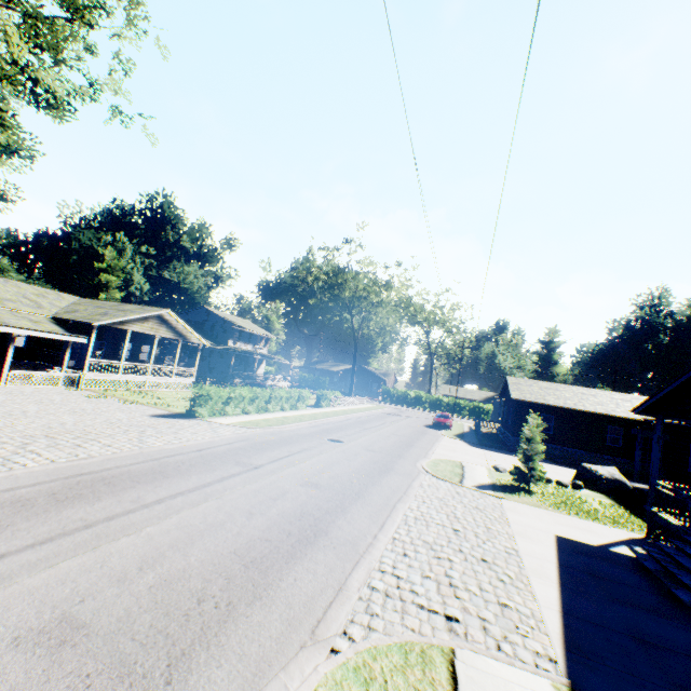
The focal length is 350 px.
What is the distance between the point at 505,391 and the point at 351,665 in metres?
39.9

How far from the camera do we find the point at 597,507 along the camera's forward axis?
51.2ft

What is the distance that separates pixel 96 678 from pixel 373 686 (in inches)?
130

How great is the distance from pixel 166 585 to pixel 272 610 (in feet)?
5.97

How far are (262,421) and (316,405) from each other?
1721cm

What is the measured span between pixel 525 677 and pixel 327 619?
9.79ft

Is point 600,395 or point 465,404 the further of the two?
point 465,404

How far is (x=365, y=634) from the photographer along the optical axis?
17.7 ft

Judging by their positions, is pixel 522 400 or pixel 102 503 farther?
pixel 522 400

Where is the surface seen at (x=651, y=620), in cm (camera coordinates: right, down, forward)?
(642, 577, 725)

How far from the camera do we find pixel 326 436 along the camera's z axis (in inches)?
842

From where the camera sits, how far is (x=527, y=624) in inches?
251

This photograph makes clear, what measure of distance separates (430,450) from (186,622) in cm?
1938

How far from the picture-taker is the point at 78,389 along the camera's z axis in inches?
883

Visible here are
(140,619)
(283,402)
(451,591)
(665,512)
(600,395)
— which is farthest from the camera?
(600,395)

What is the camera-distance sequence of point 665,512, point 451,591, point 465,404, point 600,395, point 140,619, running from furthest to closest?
point 465,404 > point 600,395 > point 665,512 > point 451,591 > point 140,619

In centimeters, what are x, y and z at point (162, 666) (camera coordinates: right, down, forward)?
(-227, 399, 429)

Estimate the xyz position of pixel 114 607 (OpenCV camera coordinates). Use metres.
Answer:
(-3.41, 3.87, 5.11)

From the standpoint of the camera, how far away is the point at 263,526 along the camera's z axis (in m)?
8.37

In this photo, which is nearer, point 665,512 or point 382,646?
point 382,646

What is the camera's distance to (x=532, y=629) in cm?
624

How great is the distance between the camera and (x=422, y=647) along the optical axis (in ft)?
17.2

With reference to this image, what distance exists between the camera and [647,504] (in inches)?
507
